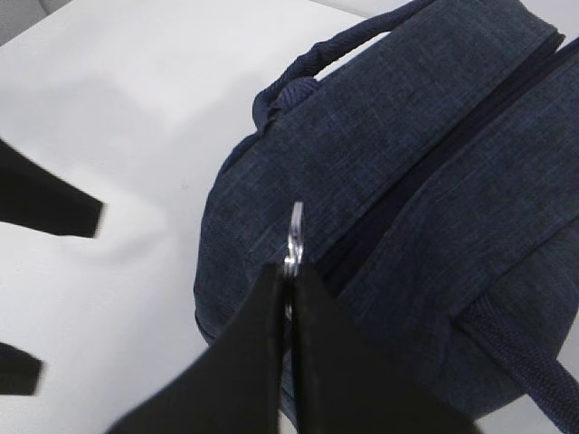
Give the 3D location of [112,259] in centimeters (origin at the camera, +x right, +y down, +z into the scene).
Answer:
(-15.3, 5.1, 38.1)

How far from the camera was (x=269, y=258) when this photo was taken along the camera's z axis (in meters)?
0.162

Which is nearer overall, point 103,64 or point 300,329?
point 300,329

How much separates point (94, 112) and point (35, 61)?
0.159 m

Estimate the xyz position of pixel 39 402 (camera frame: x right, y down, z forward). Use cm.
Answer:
(-17.9, 14.4, 31.7)

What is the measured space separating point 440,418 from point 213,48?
22.10 inches

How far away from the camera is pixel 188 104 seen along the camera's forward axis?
0.497 metres

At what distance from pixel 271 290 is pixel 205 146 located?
37.2 centimetres

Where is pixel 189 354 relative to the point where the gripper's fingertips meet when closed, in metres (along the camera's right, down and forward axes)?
(-0.073, 0.086, 0.201)

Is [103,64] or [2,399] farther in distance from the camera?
[103,64]

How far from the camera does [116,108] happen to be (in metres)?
0.505

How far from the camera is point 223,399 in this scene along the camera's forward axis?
0.063 m

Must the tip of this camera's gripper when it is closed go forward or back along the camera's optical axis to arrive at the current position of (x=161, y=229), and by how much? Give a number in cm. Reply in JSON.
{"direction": "forward", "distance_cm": 27.4}

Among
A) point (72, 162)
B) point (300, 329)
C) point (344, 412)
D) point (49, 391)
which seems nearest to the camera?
point (344, 412)

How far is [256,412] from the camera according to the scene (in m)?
0.059

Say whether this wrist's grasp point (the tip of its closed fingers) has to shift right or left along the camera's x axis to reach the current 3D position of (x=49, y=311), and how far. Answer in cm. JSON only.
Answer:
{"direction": "left", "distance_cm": 19.3}

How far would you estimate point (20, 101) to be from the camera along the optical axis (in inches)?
20.97

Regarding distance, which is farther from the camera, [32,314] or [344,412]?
[32,314]

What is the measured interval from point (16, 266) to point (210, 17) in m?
0.397

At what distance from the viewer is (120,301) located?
1.169 feet

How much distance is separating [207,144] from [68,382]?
0.793 feet

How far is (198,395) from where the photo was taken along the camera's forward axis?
6.4 centimetres

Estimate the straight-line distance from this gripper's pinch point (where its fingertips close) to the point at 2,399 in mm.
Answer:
312

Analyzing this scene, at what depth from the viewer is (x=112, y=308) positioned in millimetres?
353

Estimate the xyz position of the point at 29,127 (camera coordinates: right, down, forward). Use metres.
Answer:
(-0.293, -0.081, 0.500)

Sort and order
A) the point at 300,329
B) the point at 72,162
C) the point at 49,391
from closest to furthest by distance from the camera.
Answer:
the point at 300,329 < the point at 49,391 < the point at 72,162

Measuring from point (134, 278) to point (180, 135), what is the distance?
0.545 feet
